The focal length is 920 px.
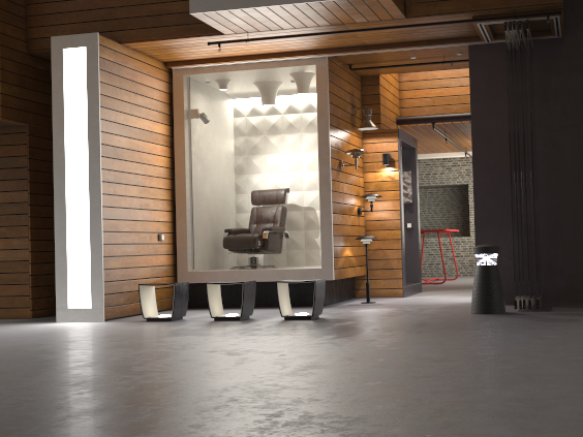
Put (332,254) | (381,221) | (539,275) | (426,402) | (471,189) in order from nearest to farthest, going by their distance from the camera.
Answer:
(426,402)
(539,275)
(332,254)
(381,221)
(471,189)

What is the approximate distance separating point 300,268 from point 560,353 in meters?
6.05

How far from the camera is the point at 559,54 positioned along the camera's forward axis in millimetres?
10286

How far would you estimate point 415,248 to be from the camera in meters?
13.6

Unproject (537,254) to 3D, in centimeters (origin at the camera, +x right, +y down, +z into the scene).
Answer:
(252, 37, 926)

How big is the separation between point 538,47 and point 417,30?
1.51 meters

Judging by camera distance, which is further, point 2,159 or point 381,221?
point 381,221

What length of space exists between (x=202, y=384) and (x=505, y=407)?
1.75 m

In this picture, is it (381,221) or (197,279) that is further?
(381,221)

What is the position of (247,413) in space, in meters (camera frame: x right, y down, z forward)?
(-0.19, 0.85, 4.00)

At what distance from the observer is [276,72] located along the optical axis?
1150cm

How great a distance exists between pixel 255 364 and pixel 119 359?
3.62 ft

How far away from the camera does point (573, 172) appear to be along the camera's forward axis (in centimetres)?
1021

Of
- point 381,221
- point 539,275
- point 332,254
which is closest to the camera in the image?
point 539,275

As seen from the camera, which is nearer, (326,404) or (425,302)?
(326,404)

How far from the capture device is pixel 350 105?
12.0 metres

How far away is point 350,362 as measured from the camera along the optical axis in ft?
18.5

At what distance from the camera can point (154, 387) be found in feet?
16.0

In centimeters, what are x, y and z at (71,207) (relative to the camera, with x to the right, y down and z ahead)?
(-234, -12, 1000)

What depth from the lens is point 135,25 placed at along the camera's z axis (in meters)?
10.4

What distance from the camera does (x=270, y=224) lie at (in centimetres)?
1238

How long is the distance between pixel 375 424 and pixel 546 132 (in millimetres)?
7375

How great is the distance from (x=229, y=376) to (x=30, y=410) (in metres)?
1.23
